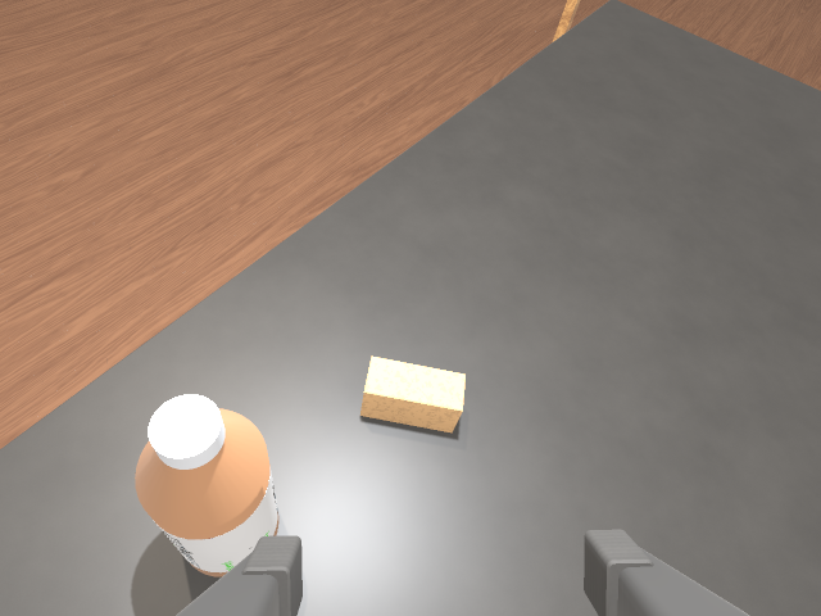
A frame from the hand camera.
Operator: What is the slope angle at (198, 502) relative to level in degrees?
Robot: Around 60°.
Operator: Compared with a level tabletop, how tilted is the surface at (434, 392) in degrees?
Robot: Around 0°.
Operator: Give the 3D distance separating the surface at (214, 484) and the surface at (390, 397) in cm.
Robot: Around 16.2 cm.
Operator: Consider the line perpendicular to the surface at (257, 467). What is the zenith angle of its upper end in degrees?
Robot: Around 60°.
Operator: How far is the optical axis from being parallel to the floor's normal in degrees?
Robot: Around 37°.
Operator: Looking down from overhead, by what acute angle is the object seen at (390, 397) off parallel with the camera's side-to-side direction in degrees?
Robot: Around 8°.
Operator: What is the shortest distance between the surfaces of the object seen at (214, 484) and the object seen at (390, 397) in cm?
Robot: Around 8.6 cm.
